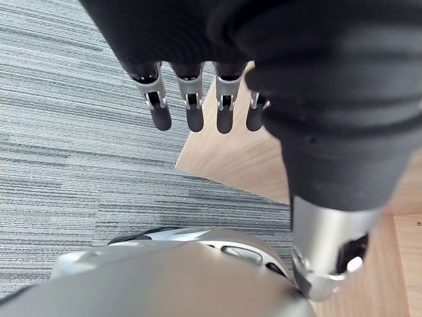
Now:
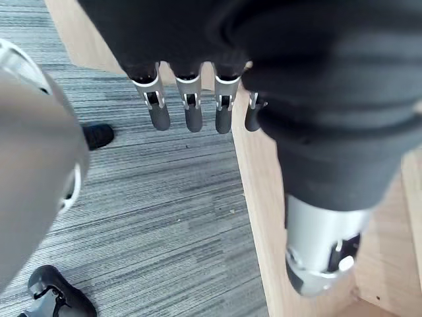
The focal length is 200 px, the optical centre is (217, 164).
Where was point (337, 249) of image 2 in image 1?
on the gripper
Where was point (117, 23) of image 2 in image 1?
on the gripper
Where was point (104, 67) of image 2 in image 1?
[200, 175]
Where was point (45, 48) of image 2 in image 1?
[153, 145]
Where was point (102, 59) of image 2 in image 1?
[202, 173]
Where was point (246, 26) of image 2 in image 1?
on the gripper
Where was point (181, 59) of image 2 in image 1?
on the gripper
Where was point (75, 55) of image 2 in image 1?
[182, 166]
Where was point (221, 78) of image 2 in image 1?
on the gripper
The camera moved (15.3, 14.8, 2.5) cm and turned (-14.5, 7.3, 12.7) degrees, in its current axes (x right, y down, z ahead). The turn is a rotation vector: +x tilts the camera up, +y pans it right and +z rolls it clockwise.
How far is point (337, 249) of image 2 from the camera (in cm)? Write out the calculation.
In image 1: it moves with the camera, so can't triangulate
Estimated depth ≈ 4.9 cm
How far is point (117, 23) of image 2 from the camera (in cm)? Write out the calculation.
In image 1: it moves with the camera, so can't triangulate
Estimated depth ≈ 5.5 cm
